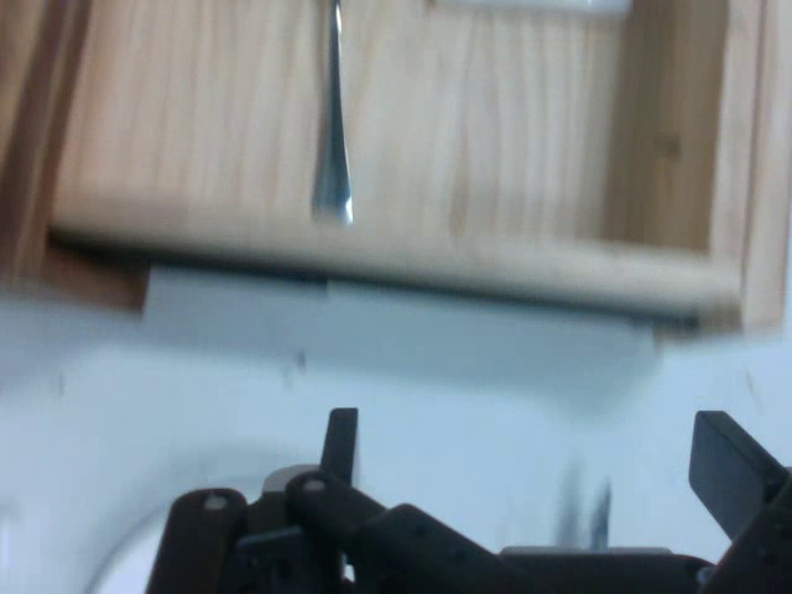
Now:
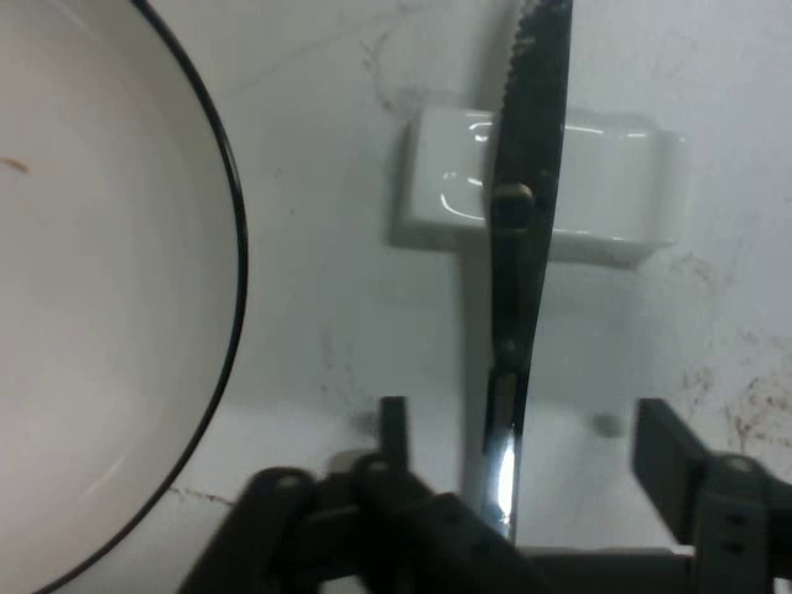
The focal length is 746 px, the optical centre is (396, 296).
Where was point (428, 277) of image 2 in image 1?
out of view
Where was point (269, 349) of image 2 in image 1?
out of view
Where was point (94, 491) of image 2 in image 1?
out of view
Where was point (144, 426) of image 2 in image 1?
out of view
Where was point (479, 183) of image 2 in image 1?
out of view
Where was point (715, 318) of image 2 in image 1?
out of view
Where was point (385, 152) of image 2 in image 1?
out of view
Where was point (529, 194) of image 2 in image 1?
out of view
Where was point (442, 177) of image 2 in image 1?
out of view
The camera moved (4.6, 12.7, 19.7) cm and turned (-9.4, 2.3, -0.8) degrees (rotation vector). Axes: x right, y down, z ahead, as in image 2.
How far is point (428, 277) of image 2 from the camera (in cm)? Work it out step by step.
In image 1: out of view, so can't triangulate
Depth by eye ≈ 20.6 cm
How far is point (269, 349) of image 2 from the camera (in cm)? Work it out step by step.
In image 1: out of view, so can't triangulate
Depth by eye ≈ 20.4 cm
